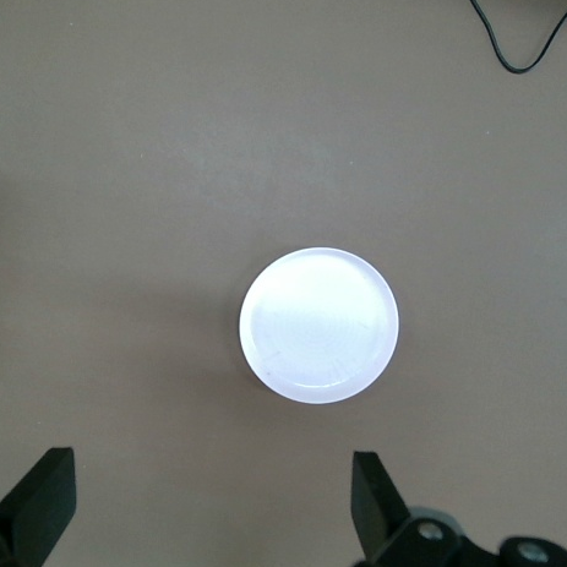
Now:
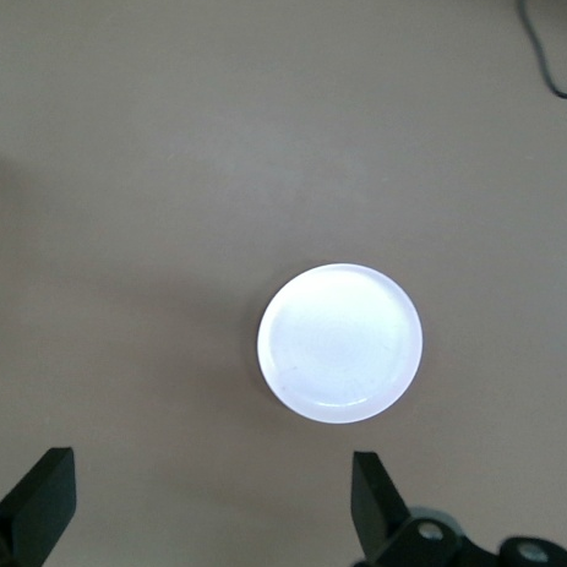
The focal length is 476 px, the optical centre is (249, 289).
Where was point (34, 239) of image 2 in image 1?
[14, 246]
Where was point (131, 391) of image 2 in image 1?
[120, 388]
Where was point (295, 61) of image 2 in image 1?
[255, 55]
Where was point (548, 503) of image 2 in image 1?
[531, 465]
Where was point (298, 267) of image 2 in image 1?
[273, 254]
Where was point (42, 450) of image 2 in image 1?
[41, 450]
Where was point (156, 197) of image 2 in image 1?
[130, 196]
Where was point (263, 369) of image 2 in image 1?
[247, 356]
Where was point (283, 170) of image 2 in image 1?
[252, 162]
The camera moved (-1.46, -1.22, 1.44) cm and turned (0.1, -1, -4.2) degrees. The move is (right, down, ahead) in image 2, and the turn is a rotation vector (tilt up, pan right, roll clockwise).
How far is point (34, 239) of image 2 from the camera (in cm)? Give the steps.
Same point in image 1: (14, 246)
Lens distortion: small
Without the rotation = (14, 246) rotated by (-0.1, 1, 4.2) degrees = (28, 231)
Parallax in y = 231 - 239 = -8 px, too small to triangulate
Depth: about 54.5 cm
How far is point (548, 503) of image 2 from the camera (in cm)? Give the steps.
Same point in image 1: (531, 465)
Lens distortion: small
Without the rotation = (531, 465) rotated by (-0.1, 1, 4.2) degrees = (529, 488)
Parallax in x = 529 - 548 = -19 px
Pixels from centre = 529 - 249 = 280 px
Depth = (focal length * move right - pixels from centre * move ahead) / parallax = (476 * (-1.46) - 280 * 1.44) / (-19) = (-694.96 - 403.2) / (-19) = -1098.16 / (-19) = 57.8 cm
